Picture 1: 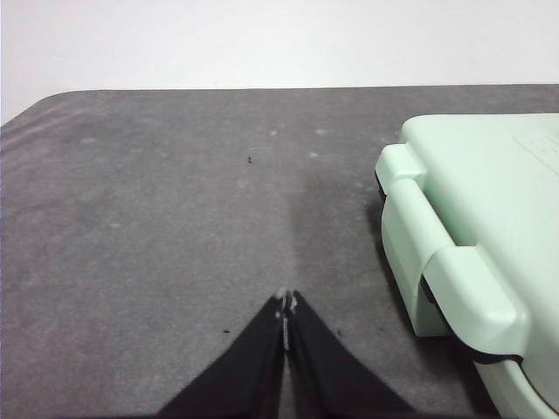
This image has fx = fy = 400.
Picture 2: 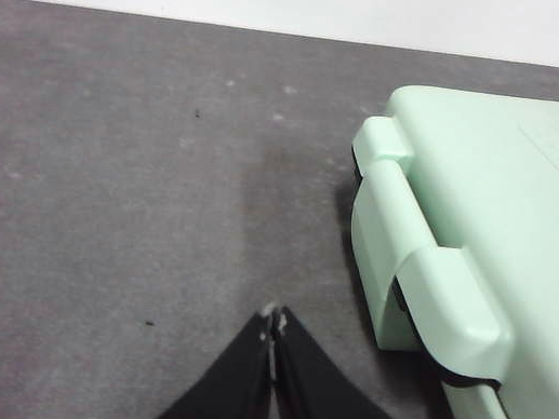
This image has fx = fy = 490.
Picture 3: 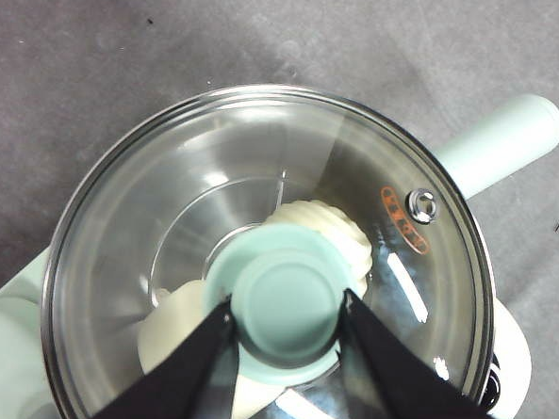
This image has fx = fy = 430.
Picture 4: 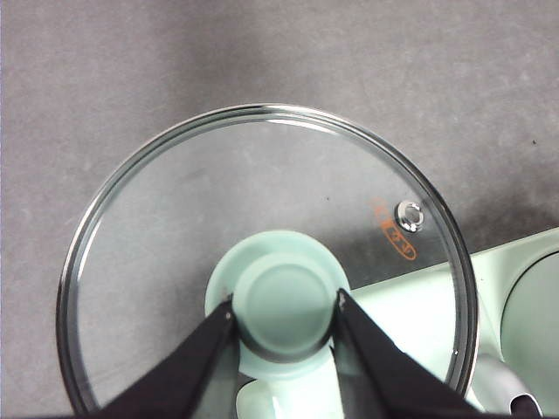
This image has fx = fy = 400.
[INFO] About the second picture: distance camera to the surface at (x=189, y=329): 251 mm
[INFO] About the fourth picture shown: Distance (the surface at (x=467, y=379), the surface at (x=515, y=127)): 343 mm
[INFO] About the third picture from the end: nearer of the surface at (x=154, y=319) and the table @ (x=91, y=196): the surface at (x=154, y=319)
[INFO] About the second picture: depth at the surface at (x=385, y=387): 239 mm
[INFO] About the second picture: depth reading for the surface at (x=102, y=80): 472 mm
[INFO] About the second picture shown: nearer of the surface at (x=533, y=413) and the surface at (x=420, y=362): the surface at (x=533, y=413)
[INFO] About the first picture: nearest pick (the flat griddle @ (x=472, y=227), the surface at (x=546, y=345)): the surface at (x=546, y=345)
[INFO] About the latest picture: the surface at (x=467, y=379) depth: 149 mm
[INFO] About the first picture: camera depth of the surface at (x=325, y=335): 92 mm
